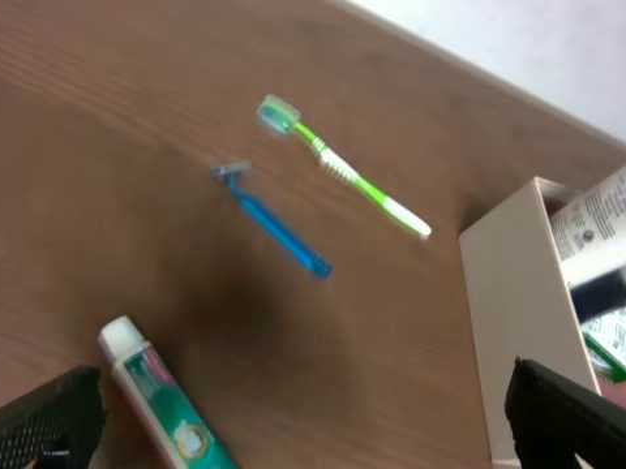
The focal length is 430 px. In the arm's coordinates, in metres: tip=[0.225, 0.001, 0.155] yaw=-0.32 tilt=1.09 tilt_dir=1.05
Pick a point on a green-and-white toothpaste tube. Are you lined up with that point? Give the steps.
Green-and-white toothpaste tube: pixel (191, 448)
Where the gripper would land, going straight down: (185, 458)
Offset right in the image ≈ 0.002 m
Offset up in the image ≈ 0.005 m
Image right, in the arm's axes = (cos(yaw), sin(yaw)) = (cos(-0.32), sin(-0.32)) = (0.949, -0.315)
Image up, in the arm's axes = (-sin(yaw), cos(yaw)) = (0.315, 0.949)
Move = offset right * image right + offset up * image up = 0.002 * (0.949, -0.315) + 0.005 * (0.315, 0.949) = (0.003, 0.004) m
Goal = tip + move = (0.225, 0.001) + (0.003, 0.004) = (0.228, 0.005) m
Length of the move = sqrt(0.003^2 + 0.004^2) = 0.005 m
Lined up (within 0.02 m)? 0.005 < 0.02, so yes
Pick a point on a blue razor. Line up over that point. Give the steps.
Blue razor: pixel (228, 171)
Where the gripper would land, going straight down: (185, 458)
Offset right in the image ≈ 0.003 m
Offset up in the image ≈ 0.201 m
Image right, in the arm's axes = (cos(yaw), sin(yaw)) = (cos(-0.32), sin(-0.32)) = (0.949, -0.315)
Image up, in the arm's axes = (-sin(yaw), cos(yaw)) = (0.315, 0.949)
Move = offset right * image right + offset up * image up = 0.003 * (0.949, -0.315) + 0.201 * (0.315, 0.949) = (0.066, 0.190) m
Goal = tip + move = (0.225, 0.001) + (0.066, 0.190) = (0.291, 0.191) m
Length of the move = sqrt(0.066^2 + 0.190^2) = 0.201 m
Lined up before moving (within 0.02 m)? 0.201 >= 0.02, so no
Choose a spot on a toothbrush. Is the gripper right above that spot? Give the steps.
Toothbrush: pixel (277, 115)
Where the gripper would land, going straight down: (185, 458)
Offset right in the image ≈ 0.037 m
Offset up in the image ≈ 0.273 m
Image right, in the arm's axes = (cos(yaw), sin(yaw)) = (cos(-0.32), sin(-0.32)) = (0.949, -0.315)
Image up, in the arm's axes = (-sin(yaw), cos(yaw)) = (0.315, 0.949)
Move = offset right * image right + offset up * image up = 0.037 * (0.949, -0.315) + 0.273 * (0.315, 0.949) = (0.121, 0.247) m
Goal = tip + move = (0.225, 0.001) + (0.121, 0.247) = (0.346, 0.248) m
Length of the move = sqrt(0.121^2 + 0.247^2) = 0.275 m
Lined up (within 0.02 m)? 0.275 >= 0.02, so no
